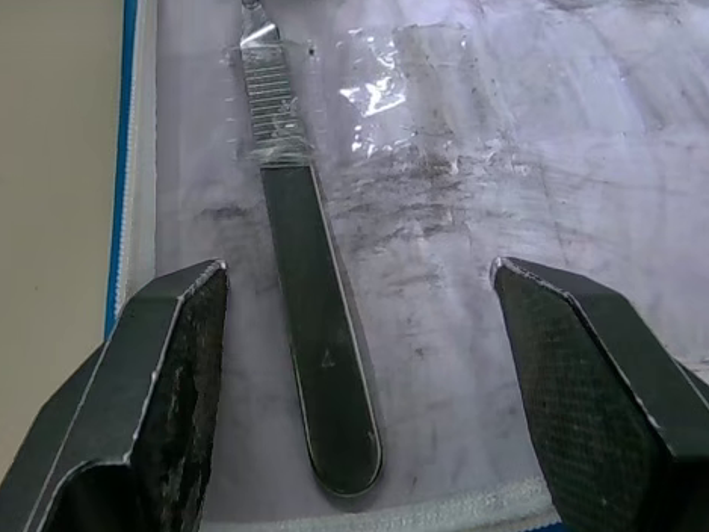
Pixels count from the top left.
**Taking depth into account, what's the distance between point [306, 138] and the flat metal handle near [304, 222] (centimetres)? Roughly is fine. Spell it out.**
two centimetres

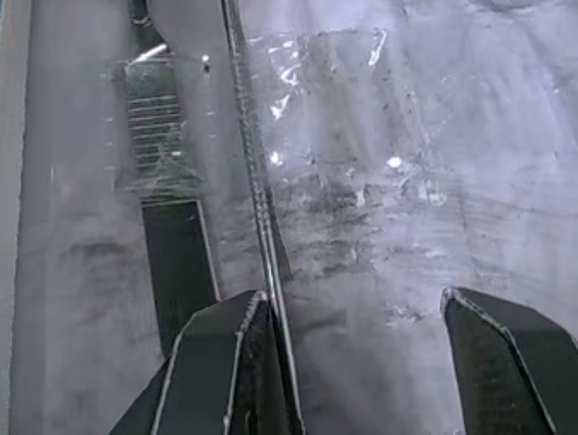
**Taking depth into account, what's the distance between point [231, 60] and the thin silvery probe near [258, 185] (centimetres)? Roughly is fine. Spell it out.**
three centimetres

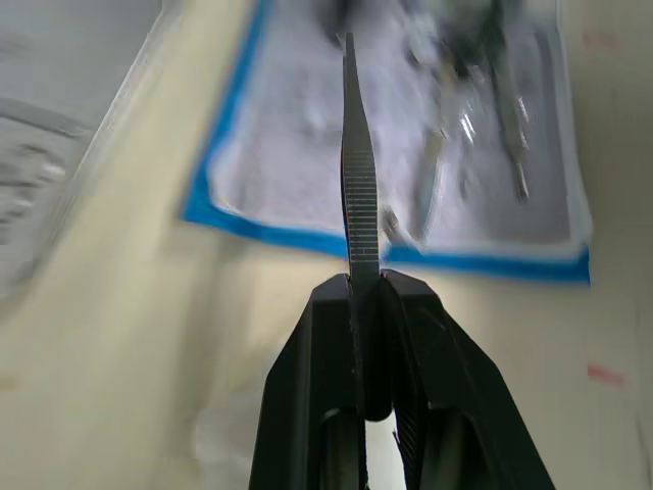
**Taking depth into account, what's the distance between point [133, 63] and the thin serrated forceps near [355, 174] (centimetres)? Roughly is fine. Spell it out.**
twenty centimetres

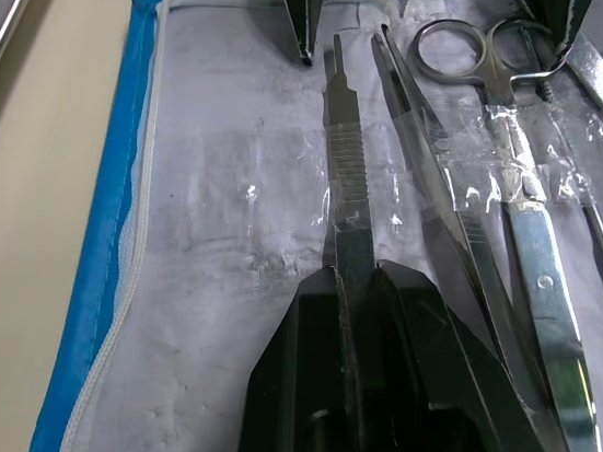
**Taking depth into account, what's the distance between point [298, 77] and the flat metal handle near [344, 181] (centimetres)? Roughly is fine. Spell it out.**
four centimetres

